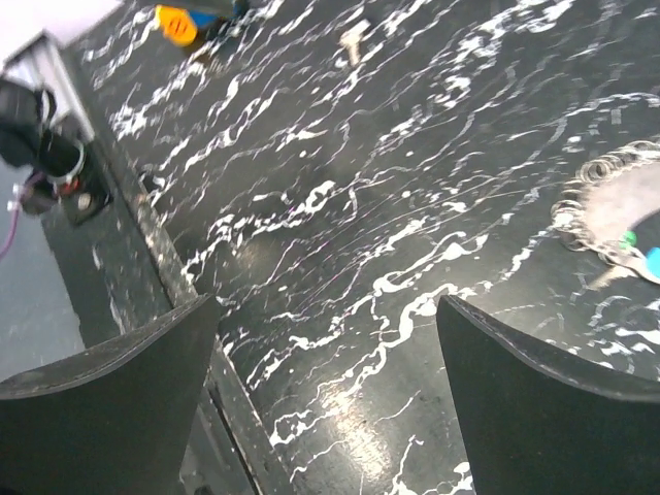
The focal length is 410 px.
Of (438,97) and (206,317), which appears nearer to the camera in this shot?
(206,317)

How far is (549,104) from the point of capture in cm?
41.9

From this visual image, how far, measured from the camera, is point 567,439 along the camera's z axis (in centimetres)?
6.8

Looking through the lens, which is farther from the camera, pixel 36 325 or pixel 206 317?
pixel 36 325

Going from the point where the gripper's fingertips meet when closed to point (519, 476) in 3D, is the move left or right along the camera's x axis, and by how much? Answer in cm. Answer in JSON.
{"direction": "right", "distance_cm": 4.2}

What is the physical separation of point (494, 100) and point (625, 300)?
23.9 cm

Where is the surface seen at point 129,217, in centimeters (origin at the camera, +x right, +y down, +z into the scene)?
(-26.8, -4.6, 53.6)

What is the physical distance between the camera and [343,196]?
45.2 cm

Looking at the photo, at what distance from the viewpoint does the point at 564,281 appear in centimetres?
36.4

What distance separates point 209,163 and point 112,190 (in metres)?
0.15

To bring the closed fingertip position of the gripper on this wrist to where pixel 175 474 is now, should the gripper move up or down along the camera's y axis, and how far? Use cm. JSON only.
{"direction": "down", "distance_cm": 4.3}

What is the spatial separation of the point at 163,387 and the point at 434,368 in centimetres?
31.2

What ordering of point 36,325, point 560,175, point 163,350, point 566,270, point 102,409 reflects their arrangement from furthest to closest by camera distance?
point 36,325 > point 560,175 > point 566,270 > point 163,350 > point 102,409

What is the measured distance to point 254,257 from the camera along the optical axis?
0.46 meters

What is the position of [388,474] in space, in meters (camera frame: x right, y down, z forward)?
(0.051, 0.197, 0.355)

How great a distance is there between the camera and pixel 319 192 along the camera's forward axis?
0.46 meters

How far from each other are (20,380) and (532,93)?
487 mm

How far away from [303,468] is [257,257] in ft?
0.72

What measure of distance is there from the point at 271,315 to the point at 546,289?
0.27m

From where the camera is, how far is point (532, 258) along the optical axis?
377 millimetres

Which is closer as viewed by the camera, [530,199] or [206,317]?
[206,317]

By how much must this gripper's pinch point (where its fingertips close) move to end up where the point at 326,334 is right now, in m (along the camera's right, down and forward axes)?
(-0.003, 0.064, 0.260)

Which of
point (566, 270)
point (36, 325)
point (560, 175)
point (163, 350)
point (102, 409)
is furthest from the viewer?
point (36, 325)

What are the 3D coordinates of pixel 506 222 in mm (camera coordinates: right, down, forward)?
(172, -29, 394)

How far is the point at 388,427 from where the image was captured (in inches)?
14.45

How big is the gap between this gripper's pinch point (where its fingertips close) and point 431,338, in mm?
258

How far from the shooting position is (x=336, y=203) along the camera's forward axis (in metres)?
0.45
